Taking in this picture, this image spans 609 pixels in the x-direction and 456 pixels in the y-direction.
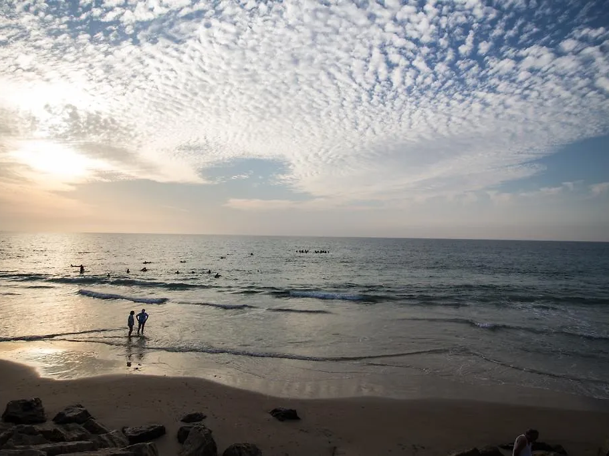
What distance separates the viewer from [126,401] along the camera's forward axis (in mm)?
11288

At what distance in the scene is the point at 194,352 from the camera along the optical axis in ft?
56.3

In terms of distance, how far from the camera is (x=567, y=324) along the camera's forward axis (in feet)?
81.4

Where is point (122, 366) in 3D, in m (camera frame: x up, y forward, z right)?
(-5.90, 14.79, -7.70)

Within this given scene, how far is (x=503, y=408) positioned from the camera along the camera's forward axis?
1209cm

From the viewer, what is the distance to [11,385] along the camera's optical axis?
1226 cm

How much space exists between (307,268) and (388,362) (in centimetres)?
5005

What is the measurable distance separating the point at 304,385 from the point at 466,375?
685 centimetres

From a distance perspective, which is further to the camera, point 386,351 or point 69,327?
point 69,327

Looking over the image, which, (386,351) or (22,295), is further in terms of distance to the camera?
(22,295)

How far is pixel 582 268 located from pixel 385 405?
78112 millimetres

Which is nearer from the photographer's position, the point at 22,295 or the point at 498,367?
the point at 498,367

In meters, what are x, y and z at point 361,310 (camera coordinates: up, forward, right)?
(-6.63, 28.60, 4.48)

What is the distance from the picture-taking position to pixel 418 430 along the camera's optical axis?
1048cm

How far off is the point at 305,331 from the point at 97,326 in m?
12.9

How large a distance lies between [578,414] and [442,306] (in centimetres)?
1888

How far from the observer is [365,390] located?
43.0 feet

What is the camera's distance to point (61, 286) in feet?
129

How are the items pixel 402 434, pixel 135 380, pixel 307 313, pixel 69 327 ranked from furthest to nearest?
pixel 307 313 > pixel 69 327 > pixel 135 380 > pixel 402 434

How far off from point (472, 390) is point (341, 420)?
19.0 ft

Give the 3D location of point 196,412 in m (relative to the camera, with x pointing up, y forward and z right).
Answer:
(-5.43, 10.31, -3.16)

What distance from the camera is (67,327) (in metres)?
21.1

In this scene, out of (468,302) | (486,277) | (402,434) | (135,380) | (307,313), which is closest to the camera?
(402,434)
